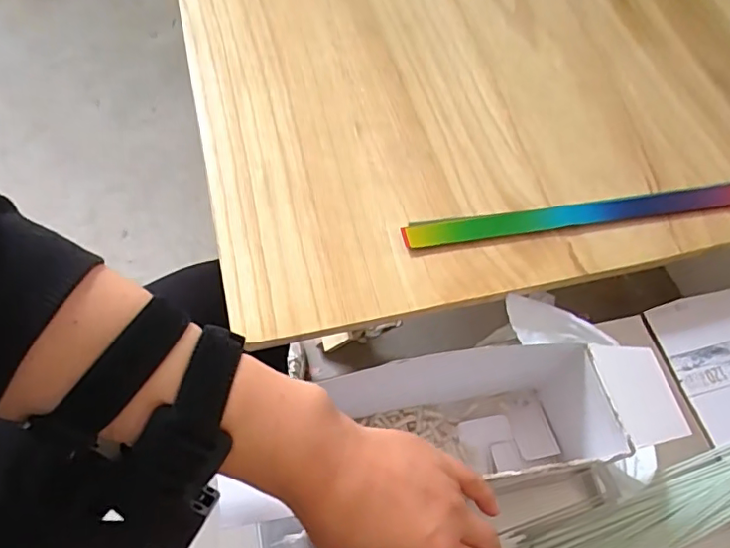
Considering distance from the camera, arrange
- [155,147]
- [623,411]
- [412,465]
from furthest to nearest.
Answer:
1. [155,147]
2. [623,411]
3. [412,465]

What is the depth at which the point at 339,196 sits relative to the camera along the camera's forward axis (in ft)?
1.601

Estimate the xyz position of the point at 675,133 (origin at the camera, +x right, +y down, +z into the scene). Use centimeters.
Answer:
(31.3, -14.1, 57.1)

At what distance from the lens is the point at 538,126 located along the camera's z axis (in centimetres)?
53.1

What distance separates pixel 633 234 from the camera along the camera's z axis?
49.9cm

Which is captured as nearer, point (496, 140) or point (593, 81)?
point (496, 140)

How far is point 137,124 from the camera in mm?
1213

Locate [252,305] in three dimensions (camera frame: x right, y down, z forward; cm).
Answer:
(-8.8, 2.4, 43.4)

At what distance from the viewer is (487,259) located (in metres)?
0.481

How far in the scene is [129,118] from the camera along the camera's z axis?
1.227 meters

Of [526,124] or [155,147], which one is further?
[155,147]

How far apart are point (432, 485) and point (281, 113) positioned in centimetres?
38.8

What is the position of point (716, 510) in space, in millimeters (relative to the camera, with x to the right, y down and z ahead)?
(269, 181, 434)

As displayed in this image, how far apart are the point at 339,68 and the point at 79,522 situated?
0.466m

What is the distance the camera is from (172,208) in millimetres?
1279

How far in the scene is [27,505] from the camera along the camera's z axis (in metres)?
0.365

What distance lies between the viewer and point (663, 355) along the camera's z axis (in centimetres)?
50.3

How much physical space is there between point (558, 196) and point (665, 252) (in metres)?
0.102

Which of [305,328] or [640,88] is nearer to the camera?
[305,328]

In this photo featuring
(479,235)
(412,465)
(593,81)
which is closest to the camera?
(412,465)

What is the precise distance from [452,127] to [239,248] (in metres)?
0.244

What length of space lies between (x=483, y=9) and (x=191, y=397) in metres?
0.578

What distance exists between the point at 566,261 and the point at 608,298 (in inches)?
2.68
